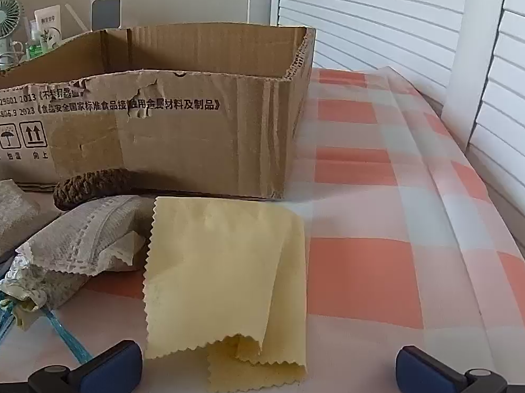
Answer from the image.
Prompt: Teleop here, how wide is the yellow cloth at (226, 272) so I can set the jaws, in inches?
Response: 2.6 inches.

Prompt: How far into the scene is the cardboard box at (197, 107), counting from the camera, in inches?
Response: 7.7 inches.

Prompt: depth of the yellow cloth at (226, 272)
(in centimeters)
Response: 15.8 centimeters.

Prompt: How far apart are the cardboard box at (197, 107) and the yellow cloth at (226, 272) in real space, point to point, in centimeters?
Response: 9.5 centimeters.

